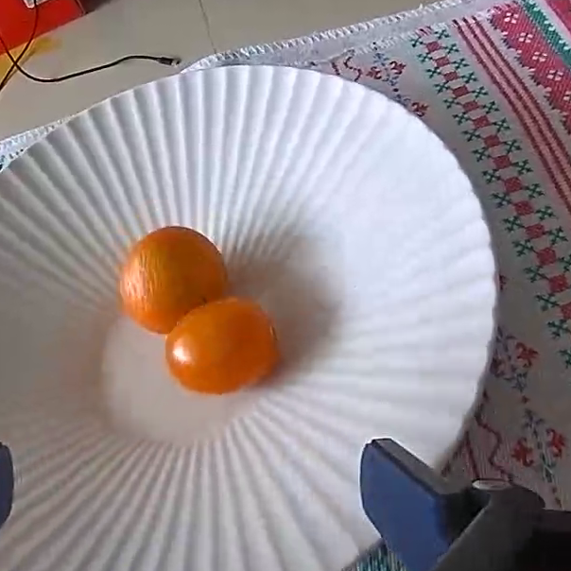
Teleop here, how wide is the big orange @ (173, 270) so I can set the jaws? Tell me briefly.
3.7 cm, roughly.
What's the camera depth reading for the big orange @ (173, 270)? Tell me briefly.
Roughly 22.9 cm from the viewpoint.
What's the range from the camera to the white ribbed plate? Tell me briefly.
Approximately 20.3 cm.
